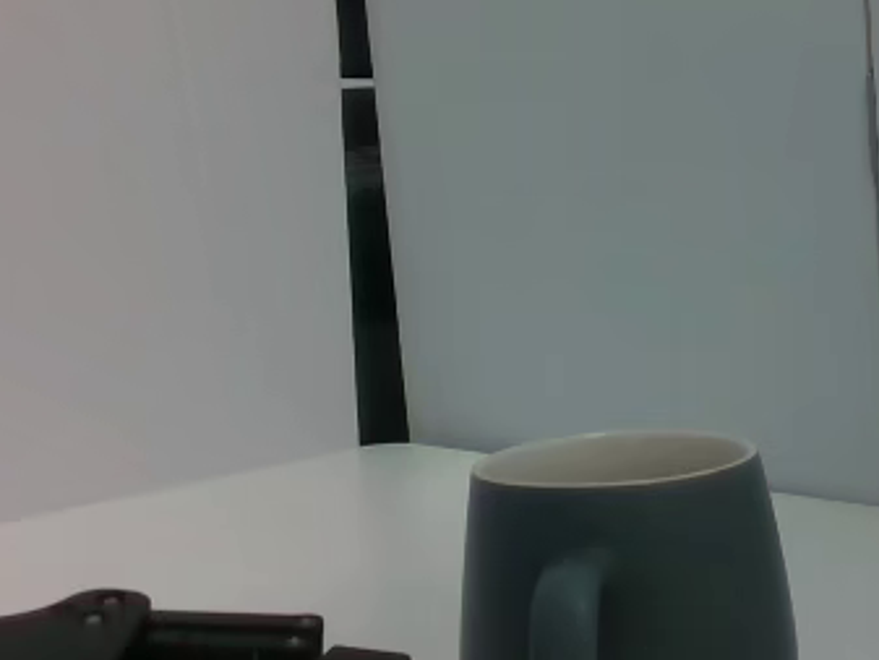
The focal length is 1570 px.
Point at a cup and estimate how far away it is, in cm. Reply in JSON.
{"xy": [627, 598], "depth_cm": 38.9}
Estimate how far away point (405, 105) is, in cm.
96.2
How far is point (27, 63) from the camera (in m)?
0.81
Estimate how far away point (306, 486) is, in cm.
86.7
